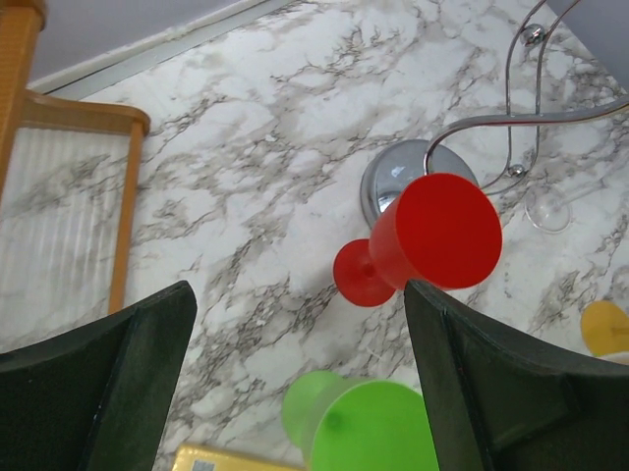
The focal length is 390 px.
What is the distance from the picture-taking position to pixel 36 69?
394 millimetres

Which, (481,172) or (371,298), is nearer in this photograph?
(371,298)

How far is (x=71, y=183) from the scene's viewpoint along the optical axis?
0.380 metres

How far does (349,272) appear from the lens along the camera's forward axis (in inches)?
16.23

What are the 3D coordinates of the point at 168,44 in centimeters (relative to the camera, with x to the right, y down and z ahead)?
(-17.6, -23.1, 44.8)

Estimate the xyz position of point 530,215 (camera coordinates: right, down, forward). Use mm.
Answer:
(268, -32, 484)

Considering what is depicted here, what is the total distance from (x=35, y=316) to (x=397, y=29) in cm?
53.9

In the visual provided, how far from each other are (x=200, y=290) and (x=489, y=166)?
38.4cm

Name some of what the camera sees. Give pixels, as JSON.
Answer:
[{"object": "green glass", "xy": [364, 431]}, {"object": "red wine glass", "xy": [432, 235]}]

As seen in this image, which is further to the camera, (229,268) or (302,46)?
(302,46)

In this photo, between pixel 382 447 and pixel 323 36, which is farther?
pixel 323 36

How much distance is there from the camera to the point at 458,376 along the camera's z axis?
0.317ft

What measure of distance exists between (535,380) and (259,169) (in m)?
0.391

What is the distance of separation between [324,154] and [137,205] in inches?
8.28

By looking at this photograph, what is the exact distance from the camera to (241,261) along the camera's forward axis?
395 millimetres

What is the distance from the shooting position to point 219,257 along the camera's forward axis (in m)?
0.392

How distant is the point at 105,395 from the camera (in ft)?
0.280

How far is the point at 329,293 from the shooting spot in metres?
0.405
